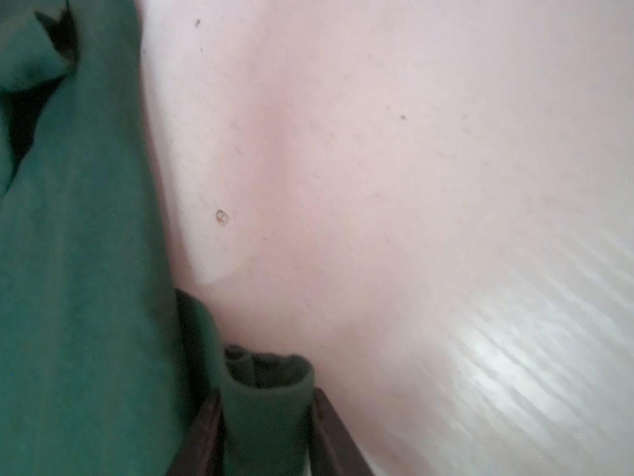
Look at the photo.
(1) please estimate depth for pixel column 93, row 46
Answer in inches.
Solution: 4.3 inches.
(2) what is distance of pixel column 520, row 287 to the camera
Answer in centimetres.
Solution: 8.9 centimetres.
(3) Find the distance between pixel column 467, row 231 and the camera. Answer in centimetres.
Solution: 9.1 centimetres.
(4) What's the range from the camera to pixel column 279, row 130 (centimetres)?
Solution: 10.1 centimetres.
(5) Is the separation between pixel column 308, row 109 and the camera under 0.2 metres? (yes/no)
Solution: Yes.
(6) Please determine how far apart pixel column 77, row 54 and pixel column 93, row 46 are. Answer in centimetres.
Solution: 1.1 centimetres.
